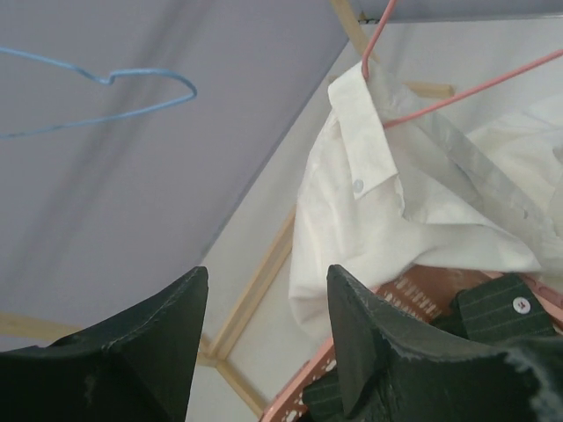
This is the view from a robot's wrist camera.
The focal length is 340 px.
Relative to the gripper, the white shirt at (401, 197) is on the right.
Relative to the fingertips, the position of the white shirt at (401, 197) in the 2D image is higher.
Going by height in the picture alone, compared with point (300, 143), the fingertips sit lower.
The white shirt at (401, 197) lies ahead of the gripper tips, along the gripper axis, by 11.2cm.
